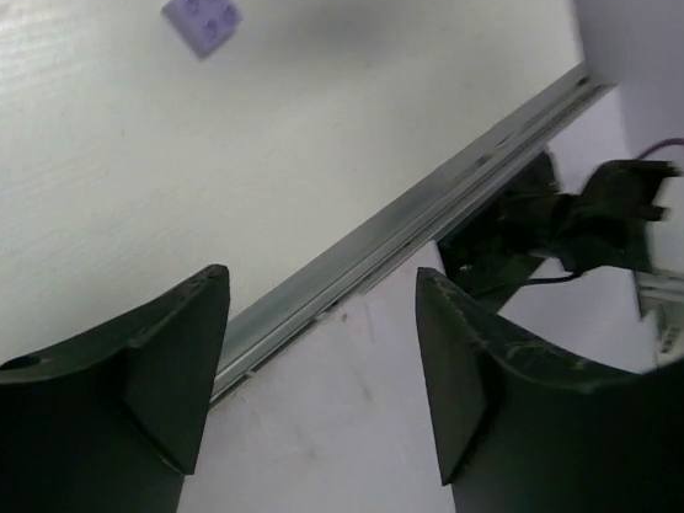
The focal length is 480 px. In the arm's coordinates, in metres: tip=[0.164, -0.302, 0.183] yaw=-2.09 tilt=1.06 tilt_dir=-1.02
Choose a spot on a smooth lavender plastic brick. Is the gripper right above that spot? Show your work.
Smooth lavender plastic brick: at (203, 14)
Going straight down, the gripper lands at: (142, 248)
Offset right in the picture ≈ 0.026 m
Offset up in the picture ≈ 0.134 m
Picture right, in the arm's axes = (cos(yaw), sin(yaw)) = (cos(-2.09), sin(-2.09)) = (-0.496, -0.868)
Picture up, in the arm's axes = (-sin(yaw), cos(yaw)) = (0.868, -0.496)
Move = offset right × picture right + offset up × picture up = 0.026 × (-0.496, -0.868) + 0.134 × (0.868, -0.496) = (0.103, -0.089) m
New position = tip + move = (0.164, -0.302) + (0.103, -0.089) = (0.267, -0.391) m
Length of the move = √(0.103² + (-0.089)²) = 0.136 m
Lined up (within 0.02 m)? 0.136 ≥ 0.02, so no
